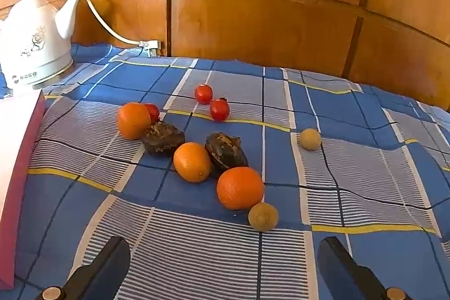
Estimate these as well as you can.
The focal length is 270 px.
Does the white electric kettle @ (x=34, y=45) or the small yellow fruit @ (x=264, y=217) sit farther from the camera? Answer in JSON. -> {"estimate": "white electric kettle"}
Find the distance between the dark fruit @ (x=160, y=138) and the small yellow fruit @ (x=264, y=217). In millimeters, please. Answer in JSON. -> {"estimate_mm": 133}
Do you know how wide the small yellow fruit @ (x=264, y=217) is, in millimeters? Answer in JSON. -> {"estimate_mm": 25}
